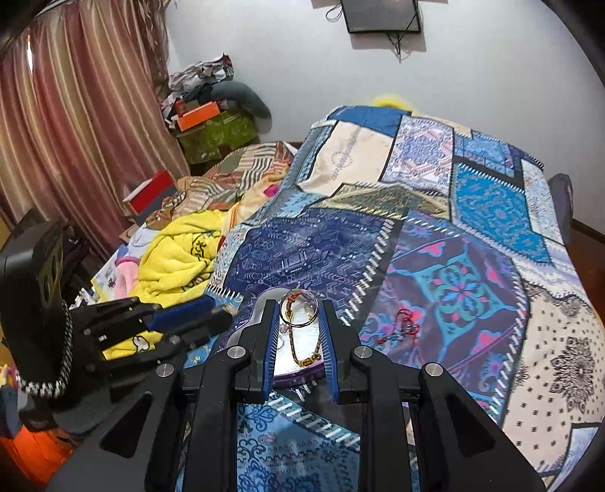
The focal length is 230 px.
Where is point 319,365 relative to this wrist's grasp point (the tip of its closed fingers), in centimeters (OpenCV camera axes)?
(1.9, 6.0, 5.0)

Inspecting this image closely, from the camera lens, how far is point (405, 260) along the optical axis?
0.818 ft

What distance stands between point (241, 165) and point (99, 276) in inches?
32.33

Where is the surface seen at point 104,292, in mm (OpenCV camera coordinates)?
(-708, 158, 643)

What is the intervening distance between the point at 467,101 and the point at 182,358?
1.492 metres

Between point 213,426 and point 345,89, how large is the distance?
1.531 meters

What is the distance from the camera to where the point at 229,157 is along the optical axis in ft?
3.594

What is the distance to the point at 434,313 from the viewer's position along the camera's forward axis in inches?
8.03

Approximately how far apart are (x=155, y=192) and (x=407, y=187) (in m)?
1.130

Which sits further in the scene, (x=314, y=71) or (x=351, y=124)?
(x=314, y=71)

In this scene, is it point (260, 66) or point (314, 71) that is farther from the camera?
point (260, 66)

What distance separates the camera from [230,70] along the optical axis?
129.4 cm

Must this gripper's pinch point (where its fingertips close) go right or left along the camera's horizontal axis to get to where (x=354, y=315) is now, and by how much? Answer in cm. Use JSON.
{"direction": "right", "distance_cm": 6.1}

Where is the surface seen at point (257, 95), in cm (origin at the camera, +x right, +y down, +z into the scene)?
(-25.8, -105.9, 134.0)

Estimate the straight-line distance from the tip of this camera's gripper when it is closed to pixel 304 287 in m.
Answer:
0.139

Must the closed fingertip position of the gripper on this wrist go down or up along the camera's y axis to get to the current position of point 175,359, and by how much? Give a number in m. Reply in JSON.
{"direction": "down", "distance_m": 0.024}

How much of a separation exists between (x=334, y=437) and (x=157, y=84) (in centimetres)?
229.9

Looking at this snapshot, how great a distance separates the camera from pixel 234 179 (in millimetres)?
953

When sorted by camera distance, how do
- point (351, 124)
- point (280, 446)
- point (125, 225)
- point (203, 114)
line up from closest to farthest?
point (280, 446)
point (351, 124)
point (203, 114)
point (125, 225)

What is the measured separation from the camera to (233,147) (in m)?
1.475

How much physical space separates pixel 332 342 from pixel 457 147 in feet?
2.137

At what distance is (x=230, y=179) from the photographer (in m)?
0.957

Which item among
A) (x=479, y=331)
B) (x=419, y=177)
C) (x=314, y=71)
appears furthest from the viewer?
(x=314, y=71)

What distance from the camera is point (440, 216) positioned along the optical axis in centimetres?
31.0

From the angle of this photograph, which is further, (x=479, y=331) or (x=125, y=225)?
(x=125, y=225)

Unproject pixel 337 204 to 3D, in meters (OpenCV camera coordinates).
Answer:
(0.070, -0.076, 0.377)

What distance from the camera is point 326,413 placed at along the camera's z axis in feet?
0.559
